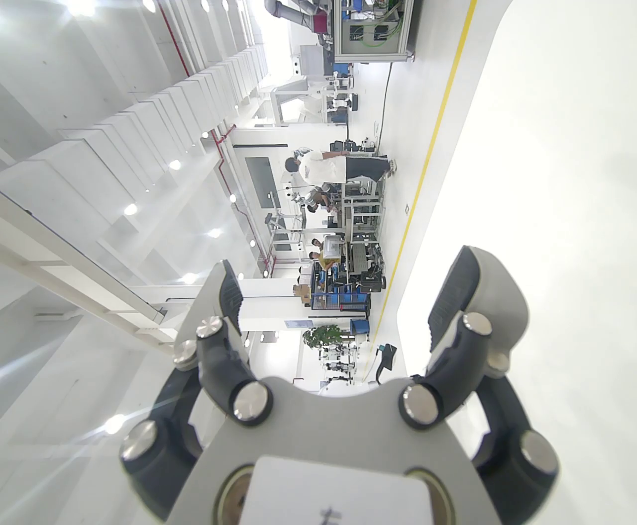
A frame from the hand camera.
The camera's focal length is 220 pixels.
The picture puts pixel (194, 151) at a depth of 5.0m.
In camera coordinates, pixel (116, 124) has a depth of 2.9m.
The picture puts pixel (392, 291) at a depth of 3.8m.
In camera coordinates, pixel (255, 62) has a depth of 5.6m.
The scene depth at pixel (288, 284) is 6.0m.
Seen from the camera, of pixel (156, 167) and pixel (151, 367) the further one is pixel (151, 367).
